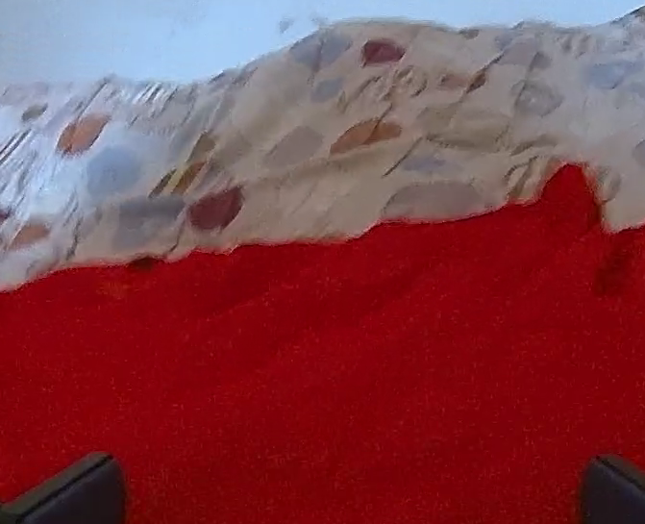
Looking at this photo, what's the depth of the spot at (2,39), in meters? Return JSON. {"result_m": 1.68}
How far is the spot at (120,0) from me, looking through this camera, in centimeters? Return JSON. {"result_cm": 154}
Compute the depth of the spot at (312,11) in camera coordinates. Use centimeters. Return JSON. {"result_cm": 143}
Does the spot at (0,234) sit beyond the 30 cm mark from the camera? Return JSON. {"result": true}
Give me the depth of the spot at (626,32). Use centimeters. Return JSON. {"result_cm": 66}
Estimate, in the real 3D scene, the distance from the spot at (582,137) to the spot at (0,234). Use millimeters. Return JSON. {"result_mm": 488}
